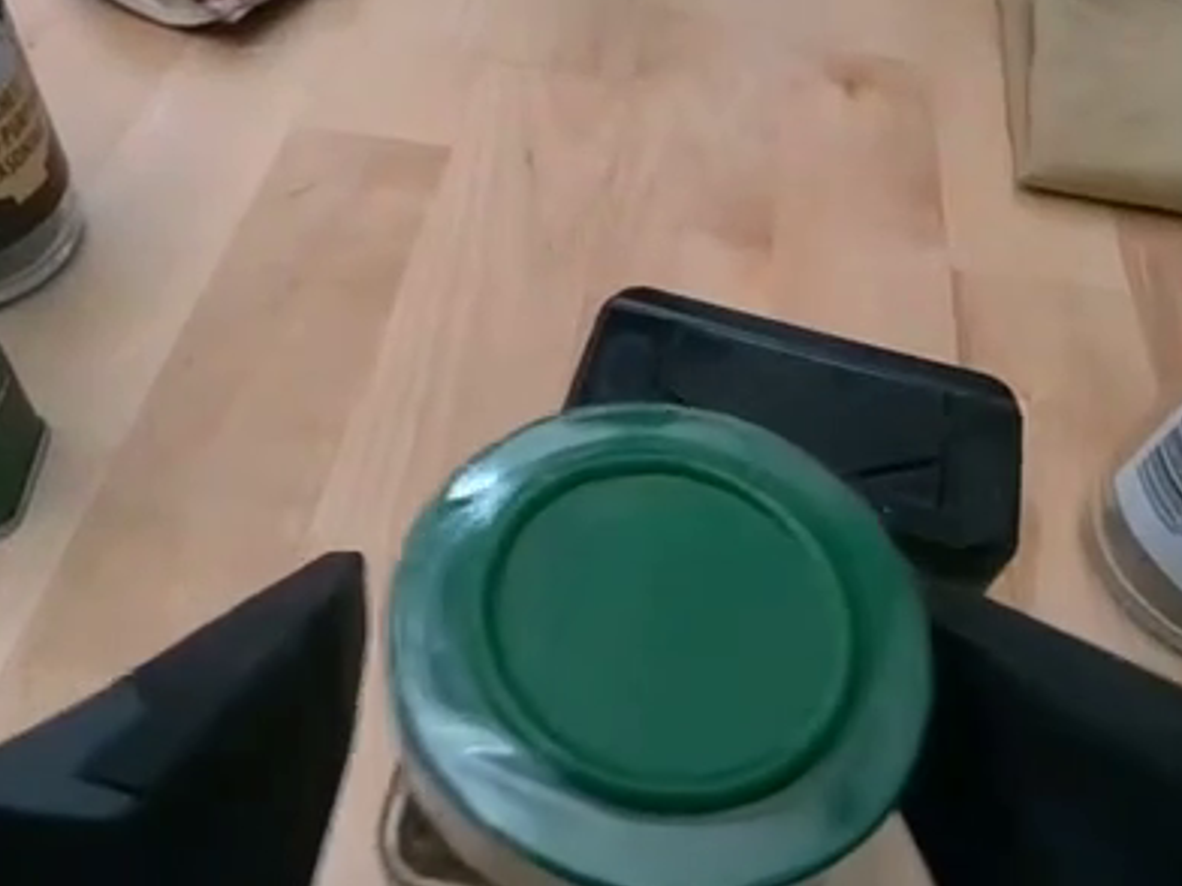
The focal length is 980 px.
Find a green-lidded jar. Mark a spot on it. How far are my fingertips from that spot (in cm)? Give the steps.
Where the fingertips would meet: pixel (596, 608), depth ≈ 11.0 cm
Green-lidded jar: pixel (661, 682), depth ≈ 7.5 cm
Ahead = object depth - fingertip depth = 7.5 - 11.0 = -3.5 cm
Right of the fingertips ≈ 0.2 cm
Down from the fingertips ≈ 0.0 cm
Distance = √(ahead² + right² + down²) = √((-3.5)² + 0.2² + 0.0²) = 3.5 cm
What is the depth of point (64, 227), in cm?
24.7
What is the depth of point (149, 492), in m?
0.212
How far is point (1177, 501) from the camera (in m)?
0.180
